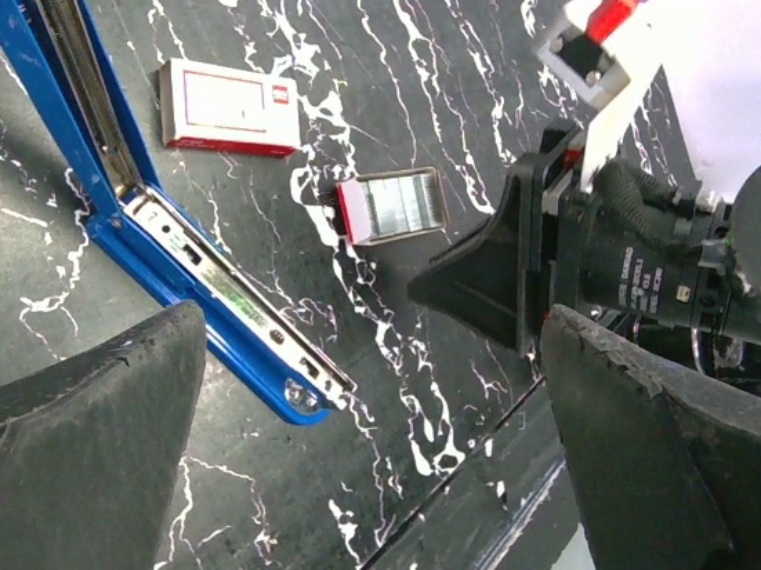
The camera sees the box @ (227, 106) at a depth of 0.29 m.
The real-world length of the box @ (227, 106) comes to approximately 0.07 m.
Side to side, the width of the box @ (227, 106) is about 0.04 m.
